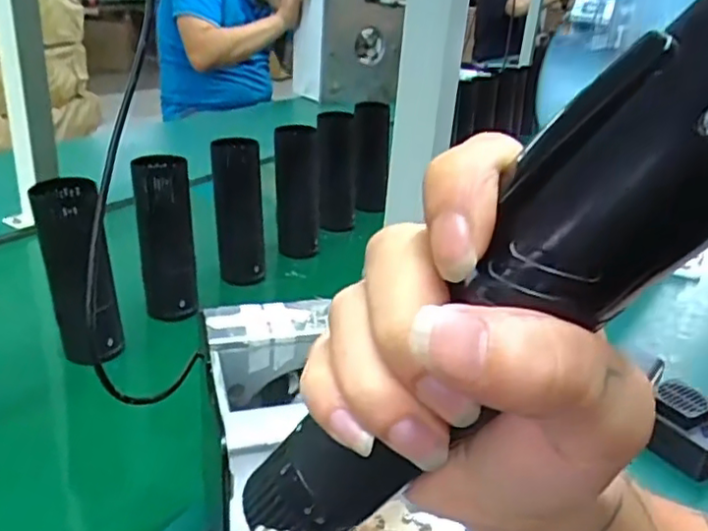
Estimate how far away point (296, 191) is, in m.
0.804
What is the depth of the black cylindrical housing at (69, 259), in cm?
58.3
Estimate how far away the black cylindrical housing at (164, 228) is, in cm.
66.1
